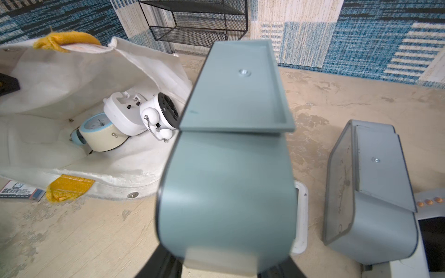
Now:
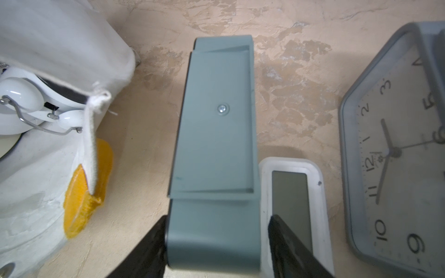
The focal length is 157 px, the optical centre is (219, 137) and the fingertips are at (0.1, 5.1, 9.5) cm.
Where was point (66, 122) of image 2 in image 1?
[161, 134]
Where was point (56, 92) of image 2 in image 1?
[164, 117]
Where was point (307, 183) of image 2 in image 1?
[298, 193]
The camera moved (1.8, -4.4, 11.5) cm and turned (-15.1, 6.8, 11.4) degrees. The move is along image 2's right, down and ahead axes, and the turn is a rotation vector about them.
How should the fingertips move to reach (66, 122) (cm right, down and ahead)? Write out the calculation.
Match in image 1: (161, 134)
Lens distortion: small
Without the rotation = (161, 134) rotated by (15.1, -6.8, -11.4) degrees = (133, 105)
Parallax in x = 133 - 66 = 67 px
Pixels from centre = 133 - 219 = -86 px
Depth = (focal length * move right - pixels from centre * move ahead) / parallax = (157 * 1.8 - (-86) * 11.5) / 67 = (282.6 - (-989)) / 67 = 1271.6 / 67 = 19.0 cm
Right of the camera ≈ -18.7 cm
Down from the camera ≈ -1.7 cm
Offset = (right, down, depth) - fingertips = (-18.7, -1.7, 19.0) - (0.1, 5.1, 9.5) = (-18.8, -6.8, 9.5) cm
Between the fingers? no
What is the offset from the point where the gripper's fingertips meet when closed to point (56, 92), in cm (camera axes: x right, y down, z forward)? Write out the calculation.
Match in image 1: (164, 117)
Lens distortion: small
Without the rotation = (164, 117) rotated by (15.1, -6.8, -11.4) degrees = (130, 85)
Parallax in x = 130 - 56 = 74 px
Pixels from centre = 130 - 219 = -89 px
Depth = (focal length * move right - pixels from centre * move ahead) / parallax = (157 * 1.8 - (-89) * 11.5) / 74 = (282.6 - (-1023.5)) / 74 = 1306.1 / 74 = 17.6 cm
Right of the camera ≈ -18.5 cm
Down from the camera ≈ -4.8 cm
Offset = (right, down, depth) - fingertips = (-18.5, -4.8, 17.6) - (0.1, 5.1, 9.5) = (-18.6, -9.9, 8.1) cm
Between the fingers? no
